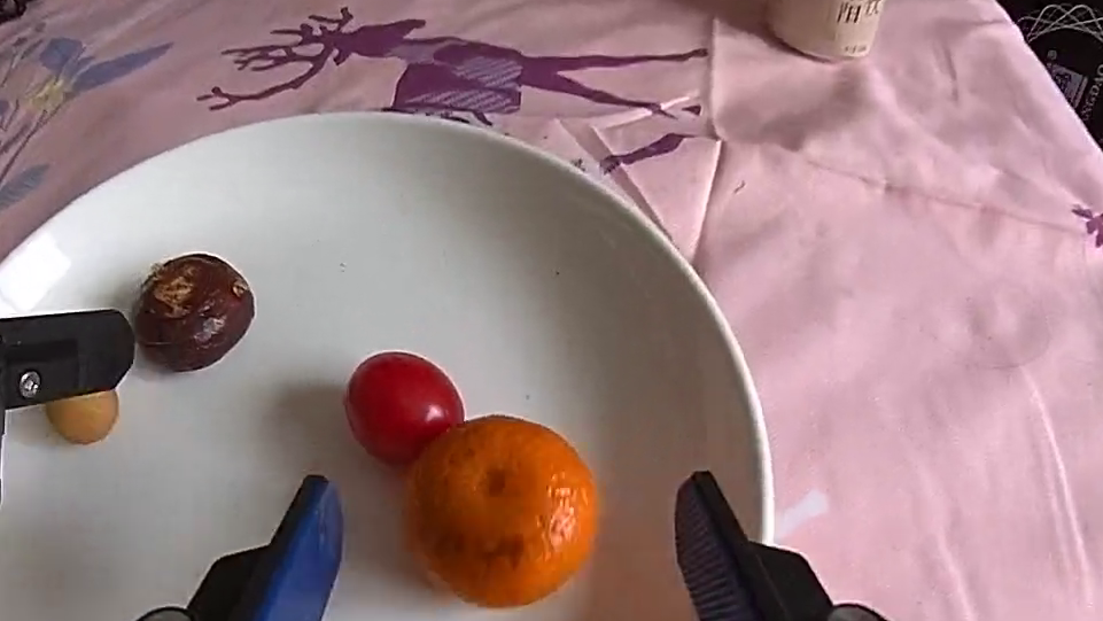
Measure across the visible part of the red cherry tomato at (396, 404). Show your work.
Real span ~ 2.8 cm
Opposite edges: (356, 438), (441, 368)
Apparent span = sqrt((441 - 356)**2 + (438 - 368)**2) = 110 px
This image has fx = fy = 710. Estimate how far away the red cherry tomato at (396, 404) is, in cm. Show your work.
Distance from the camera = focal length * real span / apparent span = 710 * 2.8 / 110 = 18.1 cm
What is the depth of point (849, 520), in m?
0.178
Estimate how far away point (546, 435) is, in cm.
15.7
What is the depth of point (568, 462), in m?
0.154
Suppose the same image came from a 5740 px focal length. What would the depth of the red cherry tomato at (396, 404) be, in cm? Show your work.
Distance from the camera = focal length * real span / apparent span = 5740 * 2.8 / 110 = 146.1 cm
